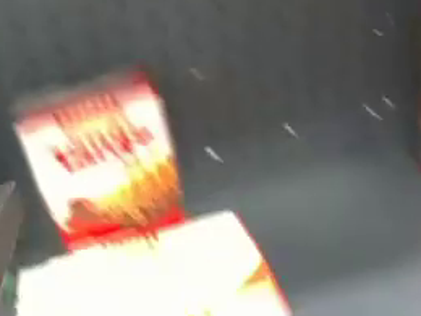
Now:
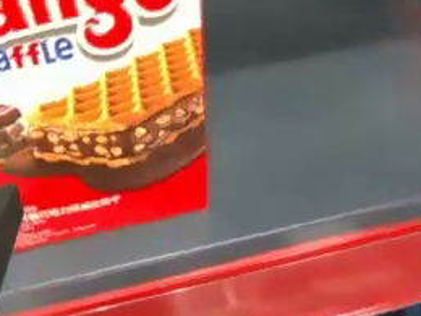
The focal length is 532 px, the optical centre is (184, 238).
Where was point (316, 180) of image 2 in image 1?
out of view
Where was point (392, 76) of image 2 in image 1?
out of view
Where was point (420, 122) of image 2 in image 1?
out of view
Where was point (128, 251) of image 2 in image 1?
out of view
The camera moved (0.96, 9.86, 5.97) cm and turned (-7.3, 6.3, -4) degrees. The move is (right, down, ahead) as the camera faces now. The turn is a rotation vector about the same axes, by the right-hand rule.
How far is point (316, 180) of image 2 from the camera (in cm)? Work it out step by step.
In image 1: out of view, so can't triangulate
Estimated depth ~ 23.8 cm
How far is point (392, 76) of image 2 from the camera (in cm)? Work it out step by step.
In image 1: out of view, so can't triangulate
Estimated depth ~ 29.6 cm
